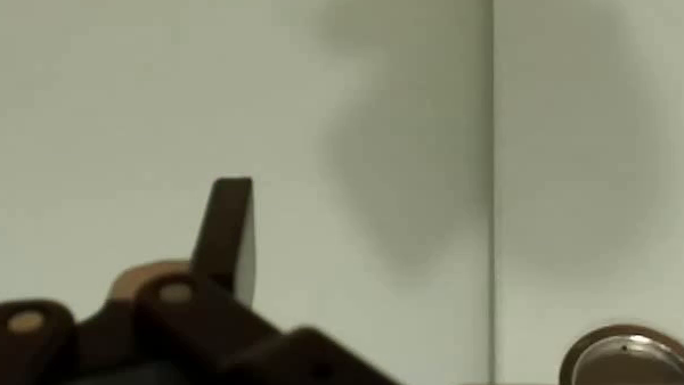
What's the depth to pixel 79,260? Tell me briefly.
Approximately 46 cm.
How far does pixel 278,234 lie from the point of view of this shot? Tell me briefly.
It's about 45 cm away.
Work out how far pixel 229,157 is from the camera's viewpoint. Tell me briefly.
Depth: 49 cm.
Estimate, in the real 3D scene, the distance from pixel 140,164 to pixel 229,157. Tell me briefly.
It comes to 6 cm.
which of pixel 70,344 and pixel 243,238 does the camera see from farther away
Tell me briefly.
My answer is pixel 243,238.
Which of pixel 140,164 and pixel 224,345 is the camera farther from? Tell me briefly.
It would be pixel 140,164.
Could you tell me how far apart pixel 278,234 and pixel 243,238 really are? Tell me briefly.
approx 31 cm
